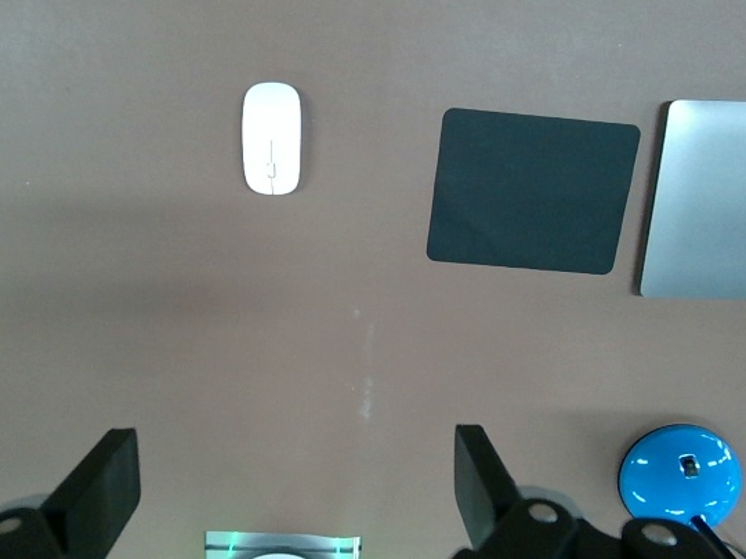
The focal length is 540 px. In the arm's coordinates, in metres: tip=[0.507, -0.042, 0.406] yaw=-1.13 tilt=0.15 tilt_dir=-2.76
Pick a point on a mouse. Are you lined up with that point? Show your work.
Mouse: at (271, 104)
Going straight down, the gripper lands at: (326, 198)
Offset right in the image ≈ -0.053 m
Offset up in the image ≈ 0.098 m
Image right, in the arm's axes = (cos(yaw), sin(yaw)) = (cos(-1.13), sin(-1.13)) = (0.427, -0.904)
Image up, in the arm's axes = (-sin(yaw), cos(yaw)) = (0.904, 0.427)
Move = offset right × image right + offset up × image up = -0.053 × (0.427, -0.904) + 0.098 × (0.904, 0.427) = (0.066, 0.090) m
Target = tip + move = (0.507, -0.042) + (0.066, 0.090) = (0.573, 0.048) m
Distance to move = √(0.066² + 0.090²) = 0.112 m
Lined up (within 0.02 m)? 0.112 ≥ 0.02, so no
